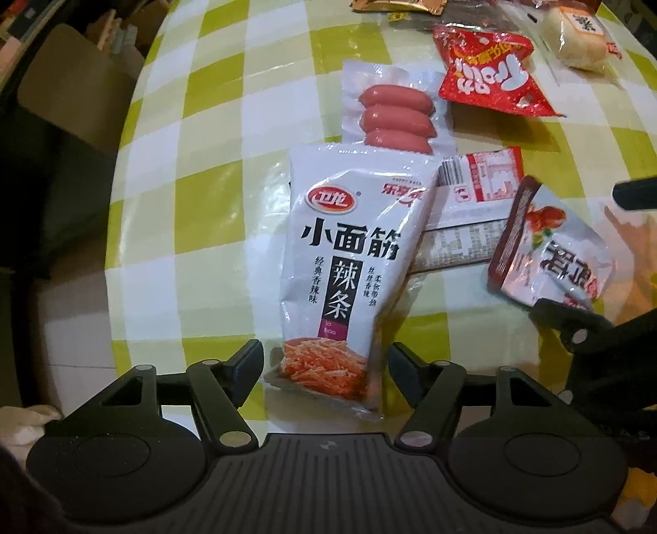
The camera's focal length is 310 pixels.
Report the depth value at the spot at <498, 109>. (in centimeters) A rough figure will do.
13 centimeters
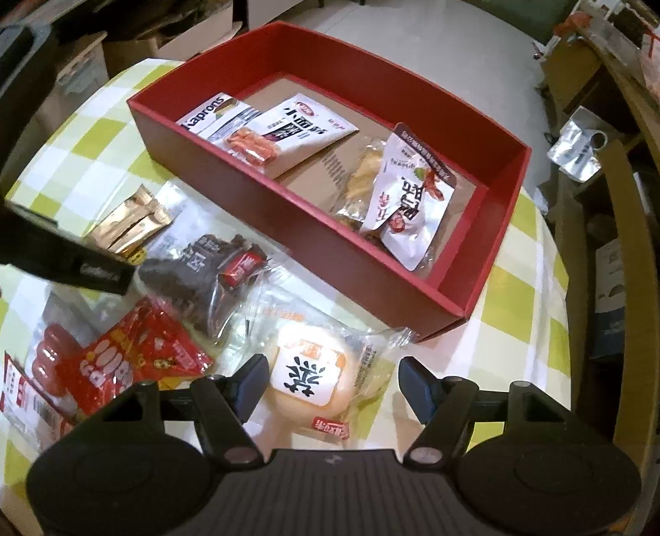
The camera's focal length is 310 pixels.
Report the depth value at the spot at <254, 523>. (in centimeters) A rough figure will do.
4 centimeters
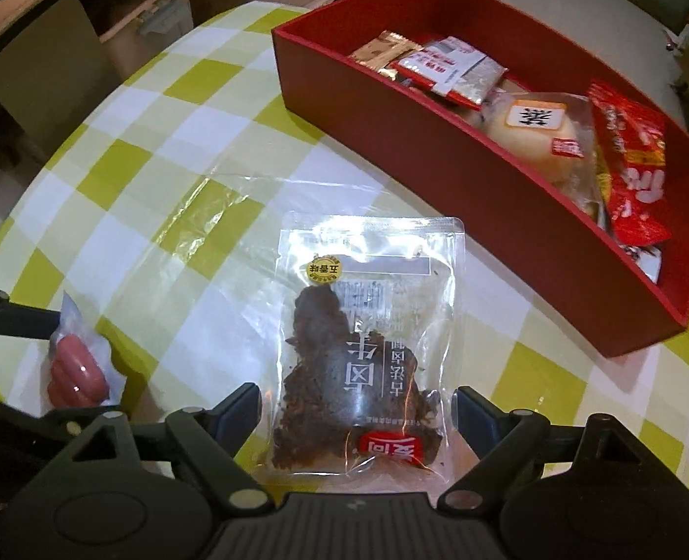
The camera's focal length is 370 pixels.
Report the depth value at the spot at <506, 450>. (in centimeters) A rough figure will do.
7 centimeters
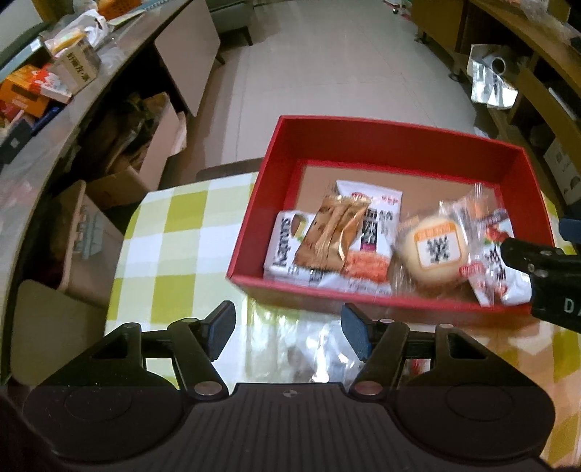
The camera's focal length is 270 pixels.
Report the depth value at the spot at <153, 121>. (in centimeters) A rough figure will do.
51 centimeters
